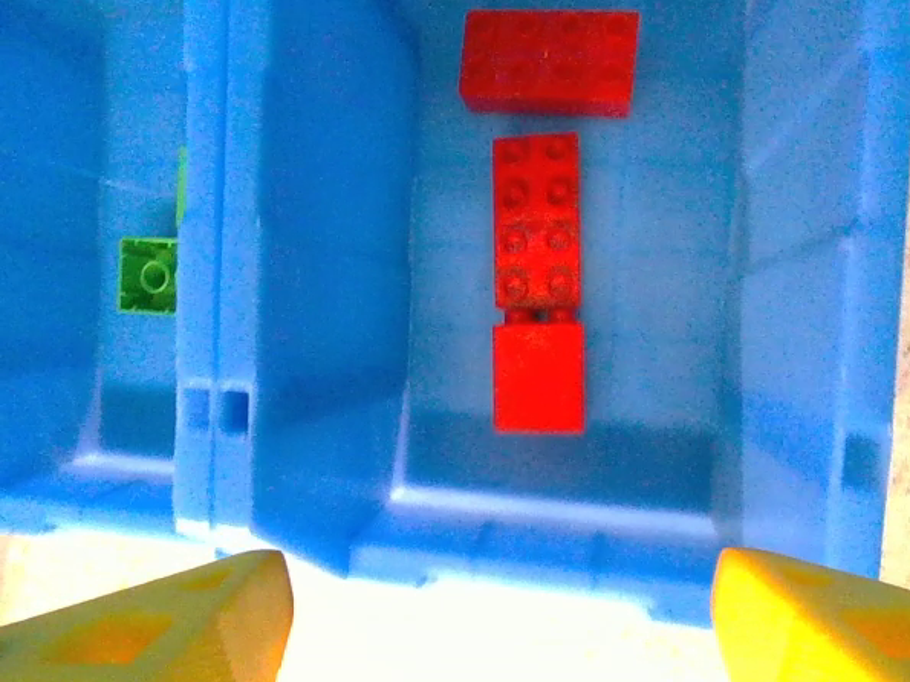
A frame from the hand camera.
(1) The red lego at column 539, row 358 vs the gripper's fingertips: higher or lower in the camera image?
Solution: higher
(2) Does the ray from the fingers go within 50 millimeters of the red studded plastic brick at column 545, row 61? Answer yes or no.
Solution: no
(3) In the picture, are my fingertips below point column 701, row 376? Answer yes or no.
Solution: yes
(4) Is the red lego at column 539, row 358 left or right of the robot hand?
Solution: right
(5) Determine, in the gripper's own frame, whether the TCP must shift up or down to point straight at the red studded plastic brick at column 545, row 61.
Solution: up
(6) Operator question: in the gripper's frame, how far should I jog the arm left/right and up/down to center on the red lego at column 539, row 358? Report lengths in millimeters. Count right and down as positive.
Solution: 15, 21
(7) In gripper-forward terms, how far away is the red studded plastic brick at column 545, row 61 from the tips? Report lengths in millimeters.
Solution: 174
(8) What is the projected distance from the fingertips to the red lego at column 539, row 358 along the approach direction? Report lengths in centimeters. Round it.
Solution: 12
